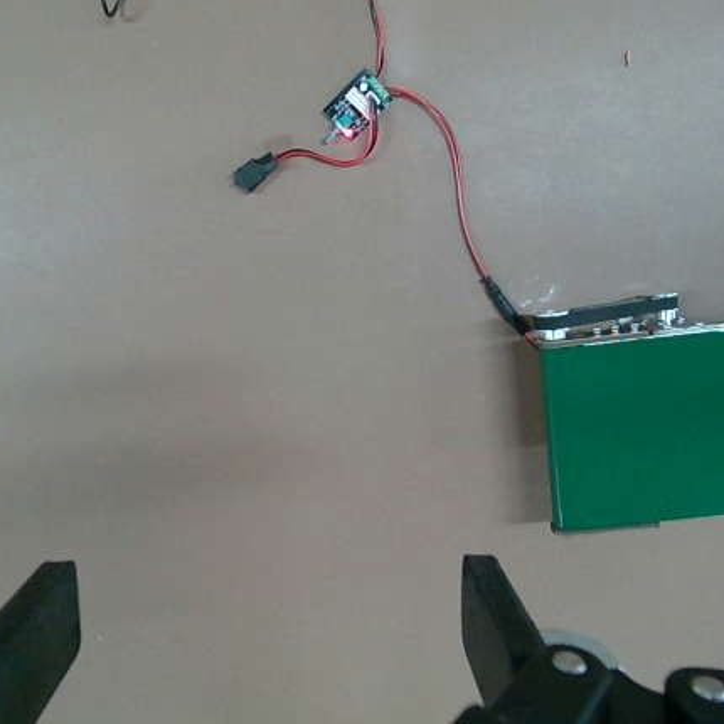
Getting the fingertips onto the black connector @ (251, 172) requires moving 4.4cm to the left, 15.8cm up and 39.9cm forward.
